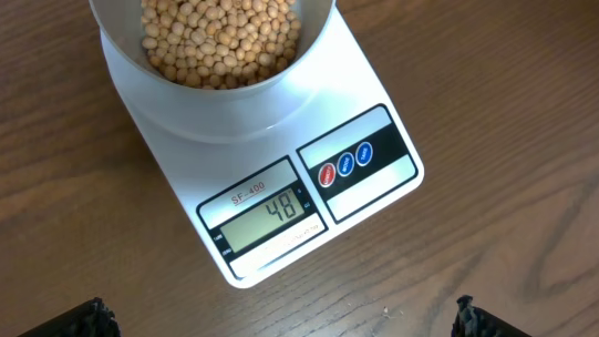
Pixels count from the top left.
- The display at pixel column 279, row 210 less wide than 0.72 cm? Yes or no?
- no
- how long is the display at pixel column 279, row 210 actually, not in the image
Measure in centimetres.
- Estimated 5.0 cm.
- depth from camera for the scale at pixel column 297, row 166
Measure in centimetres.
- 23.2 cm, roughly.
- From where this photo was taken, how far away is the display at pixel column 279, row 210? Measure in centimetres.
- I'd estimate 23.0 cm.
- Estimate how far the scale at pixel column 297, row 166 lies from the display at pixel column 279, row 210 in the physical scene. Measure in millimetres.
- Around 30 mm, point to point.
